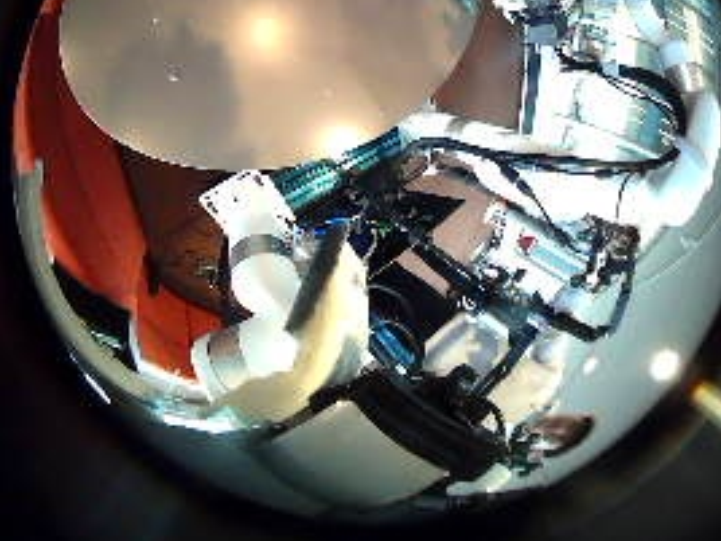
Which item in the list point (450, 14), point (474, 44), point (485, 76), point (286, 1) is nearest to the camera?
point (286, 1)

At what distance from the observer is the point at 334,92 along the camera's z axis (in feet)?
0.712

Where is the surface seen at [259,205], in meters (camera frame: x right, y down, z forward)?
(-0.184, -0.099, 0.346)

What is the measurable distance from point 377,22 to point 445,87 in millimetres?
1450

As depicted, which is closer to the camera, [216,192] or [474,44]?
[216,192]

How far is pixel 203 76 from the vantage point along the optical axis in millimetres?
132

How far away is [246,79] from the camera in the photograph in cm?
15.6

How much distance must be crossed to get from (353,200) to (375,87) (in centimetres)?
25.0

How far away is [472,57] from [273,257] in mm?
2045

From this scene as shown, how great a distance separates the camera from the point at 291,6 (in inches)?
3.71

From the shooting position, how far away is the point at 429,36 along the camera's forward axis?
180 millimetres

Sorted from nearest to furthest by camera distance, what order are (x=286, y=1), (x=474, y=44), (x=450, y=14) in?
(x=286, y=1)
(x=450, y=14)
(x=474, y=44)

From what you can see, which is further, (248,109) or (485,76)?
(485,76)

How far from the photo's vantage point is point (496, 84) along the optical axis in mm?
1224

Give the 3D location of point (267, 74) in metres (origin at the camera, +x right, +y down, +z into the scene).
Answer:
(-0.133, -0.222, 0.161)

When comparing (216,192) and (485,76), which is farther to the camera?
(485,76)

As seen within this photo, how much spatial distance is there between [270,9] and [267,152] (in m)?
0.200

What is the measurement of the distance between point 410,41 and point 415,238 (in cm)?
35.6

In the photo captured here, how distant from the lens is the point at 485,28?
65.7 cm

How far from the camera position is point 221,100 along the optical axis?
166 mm

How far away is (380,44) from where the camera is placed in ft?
0.569

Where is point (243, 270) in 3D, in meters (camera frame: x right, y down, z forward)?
(-0.143, 0.013, 0.254)

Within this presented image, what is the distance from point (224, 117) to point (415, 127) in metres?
0.398
